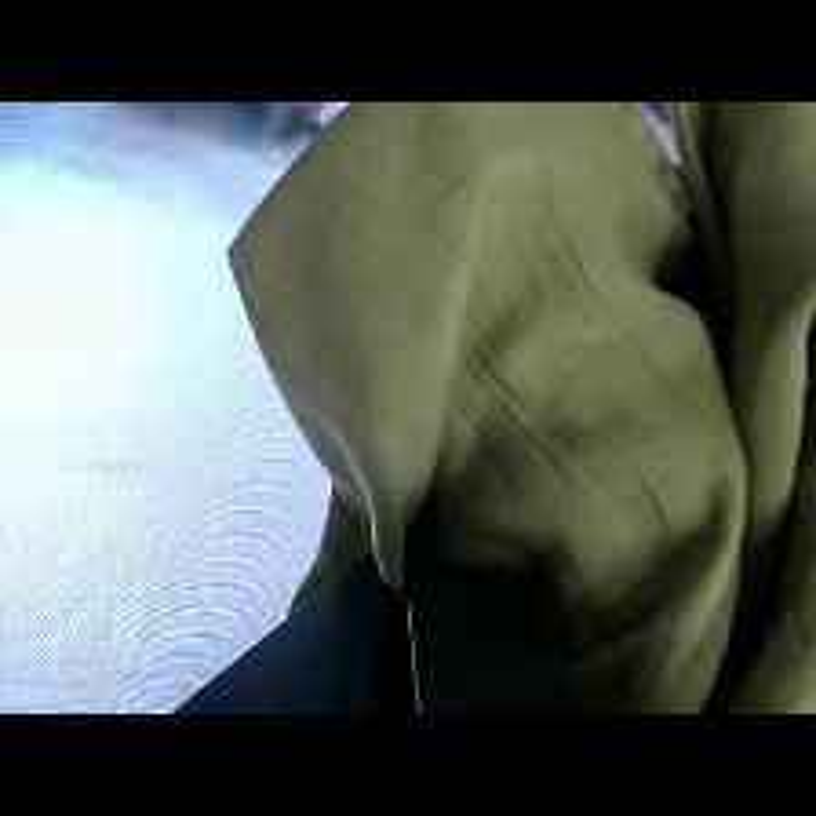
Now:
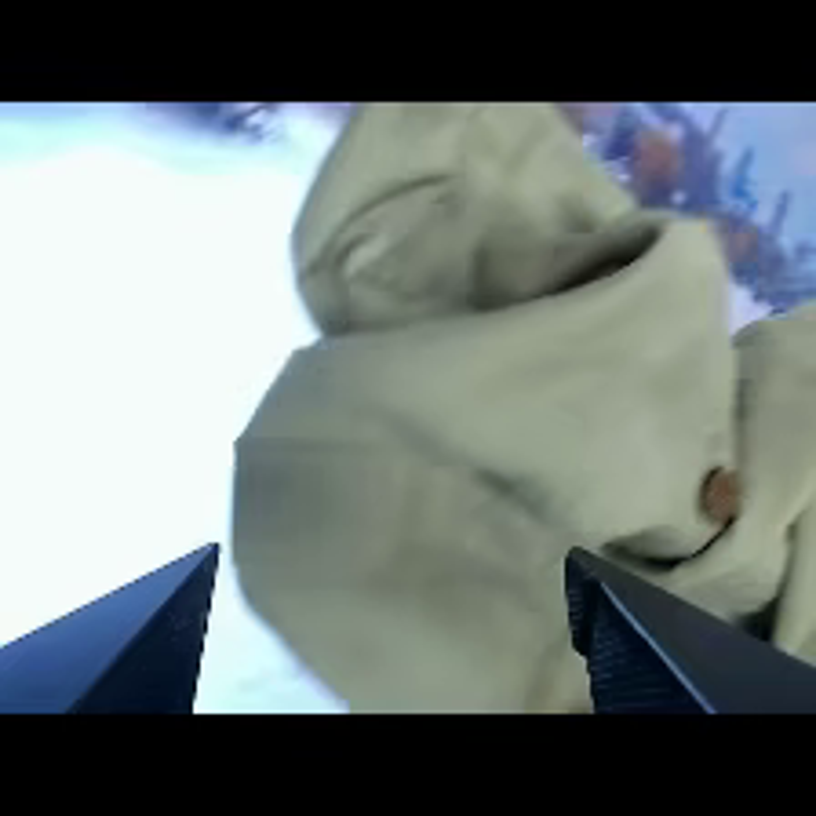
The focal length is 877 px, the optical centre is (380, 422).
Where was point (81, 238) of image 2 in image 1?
out of view
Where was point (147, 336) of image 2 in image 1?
out of view
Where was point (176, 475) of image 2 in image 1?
out of view
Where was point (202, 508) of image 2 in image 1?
out of view
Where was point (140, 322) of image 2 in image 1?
out of view
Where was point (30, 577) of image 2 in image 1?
out of view
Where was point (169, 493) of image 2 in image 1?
out of view
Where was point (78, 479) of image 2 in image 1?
out of view
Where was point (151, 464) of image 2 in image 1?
out of view
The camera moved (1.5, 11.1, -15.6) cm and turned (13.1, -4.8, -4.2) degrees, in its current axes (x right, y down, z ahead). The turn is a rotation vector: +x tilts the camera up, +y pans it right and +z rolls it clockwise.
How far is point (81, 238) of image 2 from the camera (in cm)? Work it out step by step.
Same point in image 1: out of view, so can't triangulate
Depth ≈ 27.9 cm
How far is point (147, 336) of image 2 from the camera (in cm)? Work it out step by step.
Same point in image 1: out of view, so can't triangulate
Depth ≈ 29.6 cm
